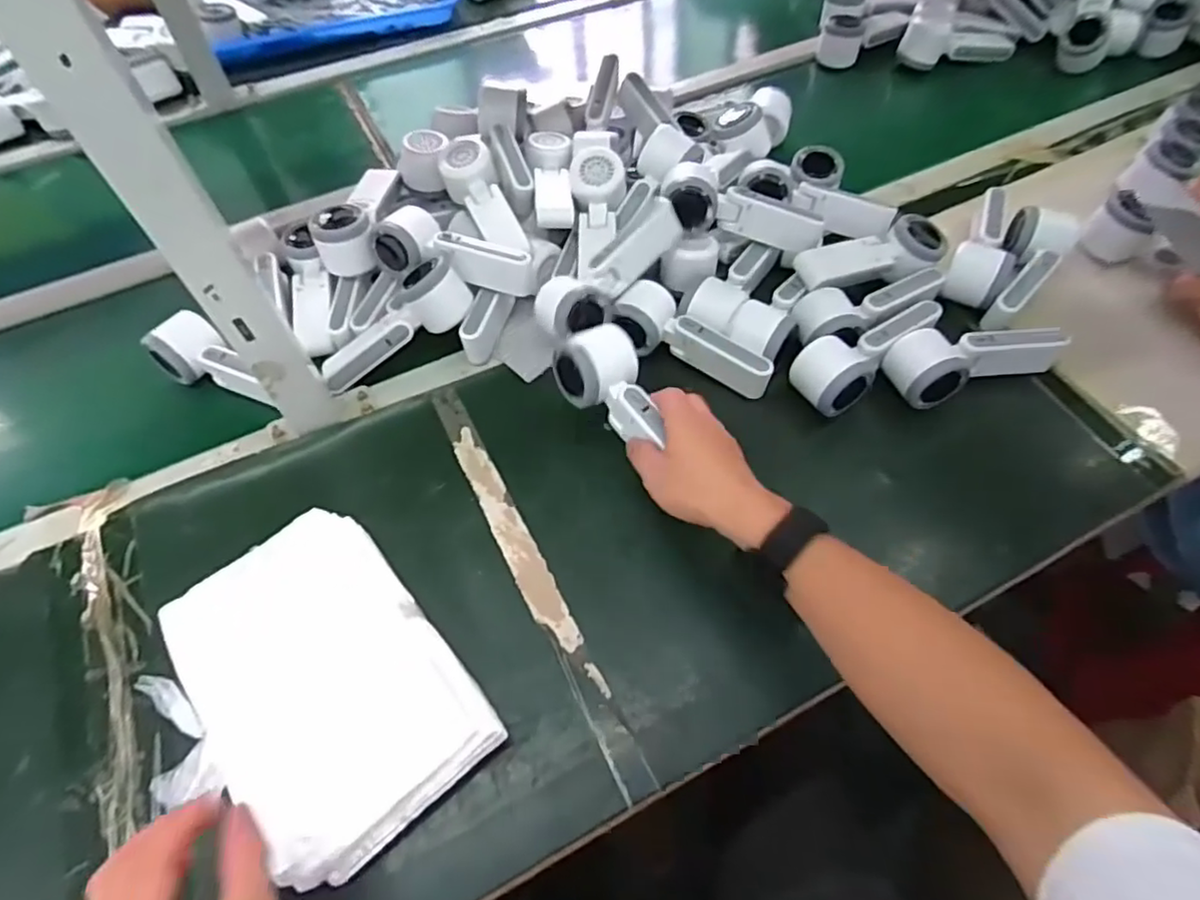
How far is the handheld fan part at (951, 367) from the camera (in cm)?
60.0
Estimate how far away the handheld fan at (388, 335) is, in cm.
63.1
